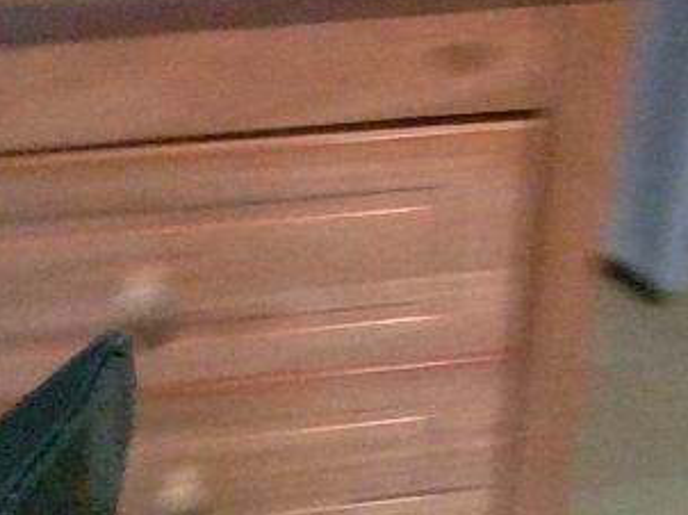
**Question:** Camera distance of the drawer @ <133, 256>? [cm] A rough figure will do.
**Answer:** Close to 45 cm.

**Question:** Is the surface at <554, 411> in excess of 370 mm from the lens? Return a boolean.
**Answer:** true

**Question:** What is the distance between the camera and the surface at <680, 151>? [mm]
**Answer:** Roughly 814 mm from the viewpoint.

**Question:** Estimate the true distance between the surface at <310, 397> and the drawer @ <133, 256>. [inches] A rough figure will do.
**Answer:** About 6 in, straight-line.

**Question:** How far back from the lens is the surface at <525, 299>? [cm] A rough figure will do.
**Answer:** 49 cm or so.

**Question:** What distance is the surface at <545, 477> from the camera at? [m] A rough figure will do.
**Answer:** Estimated at 0.58 m.

